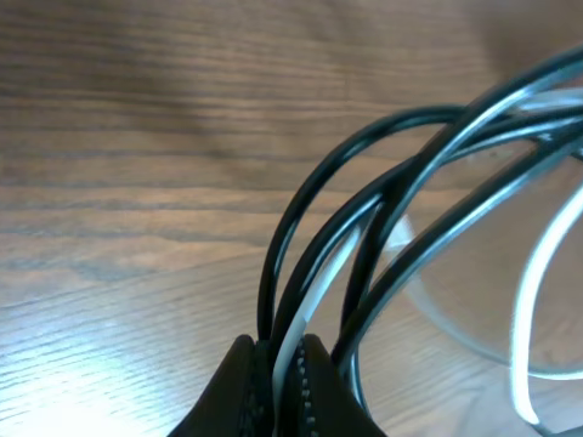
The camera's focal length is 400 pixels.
Along the camera's viewing axis, the surface at (339, 177) is 27.2 centimetres out.
The camera is separated from the surface at (216, 186) by 22.2 centimetres.
The surface at (505, 228) lies at roughly 39.1 centimetres from the camera.
In the depth comparison of the surface at (264, 362) and the surface at (84, 253), the closer one is the surface at (264, 362).
The distance from the camera to the surface at (191, 365) is 21.7 centimetres.
From the lens, the surface at (381, 44) is about 29.0 centimetres away.
The surface at (84, 253) lies at a distance from the surface at (216, 186) of about 7.6 centimetres.
